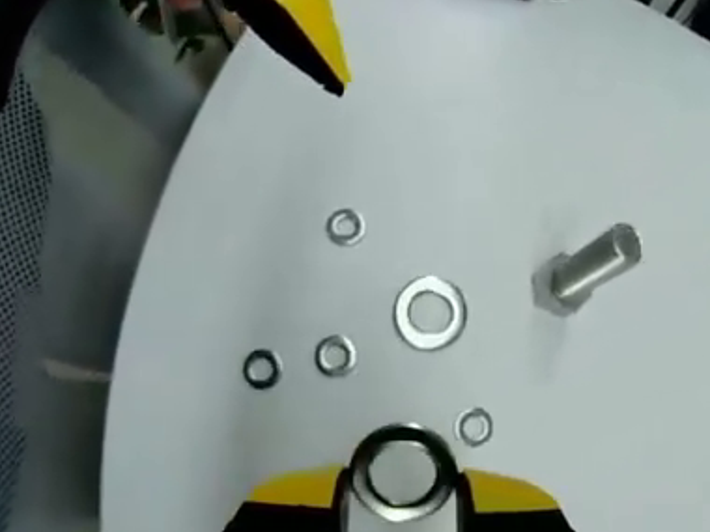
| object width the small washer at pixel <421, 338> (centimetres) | 3.6 |
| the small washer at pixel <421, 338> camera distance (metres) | 0.192 |
